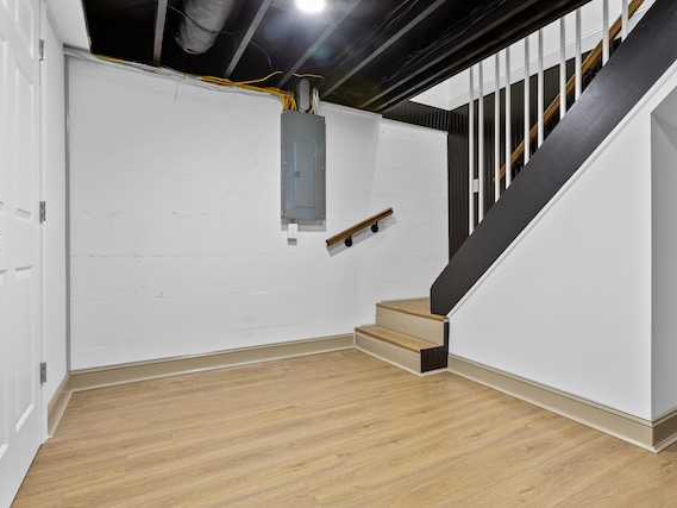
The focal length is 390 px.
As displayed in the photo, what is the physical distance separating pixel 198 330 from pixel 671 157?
3.03m

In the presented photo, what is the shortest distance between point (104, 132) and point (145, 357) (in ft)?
5.07

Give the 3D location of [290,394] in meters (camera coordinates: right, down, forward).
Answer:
(-0.30, 0.88, 2.44)

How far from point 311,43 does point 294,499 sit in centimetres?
260

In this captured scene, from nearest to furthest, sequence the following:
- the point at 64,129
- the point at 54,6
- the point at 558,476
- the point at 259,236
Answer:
1. the point at 558,476
2. the point at 54,6
3. the point at 64,129
4. the point at 259,236

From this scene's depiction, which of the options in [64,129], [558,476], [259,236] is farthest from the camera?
[259,236]

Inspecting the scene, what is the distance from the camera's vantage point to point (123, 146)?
268cm

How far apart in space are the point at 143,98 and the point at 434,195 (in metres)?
2.77

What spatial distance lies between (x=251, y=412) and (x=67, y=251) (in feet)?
5.15

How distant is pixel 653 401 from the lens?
5.48 feet

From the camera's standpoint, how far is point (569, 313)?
2.00m

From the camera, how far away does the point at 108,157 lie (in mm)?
2637

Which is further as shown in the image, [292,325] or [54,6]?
[292,325]

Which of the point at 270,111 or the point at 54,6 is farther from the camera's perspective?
the point at 270,111

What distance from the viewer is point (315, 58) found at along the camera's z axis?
290 cm

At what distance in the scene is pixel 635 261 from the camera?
1.70 m

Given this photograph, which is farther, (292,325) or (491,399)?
(292,325)

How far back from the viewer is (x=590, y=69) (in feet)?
7.92

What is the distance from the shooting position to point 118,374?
2.66m

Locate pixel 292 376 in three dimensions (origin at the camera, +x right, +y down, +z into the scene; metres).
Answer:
(-0.33, 0.88, 2.78)

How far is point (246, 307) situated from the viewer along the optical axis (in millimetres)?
3101

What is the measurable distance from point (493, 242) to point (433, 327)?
32.7 inches

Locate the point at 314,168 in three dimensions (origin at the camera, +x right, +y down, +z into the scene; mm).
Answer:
(-200, -733, 3325)
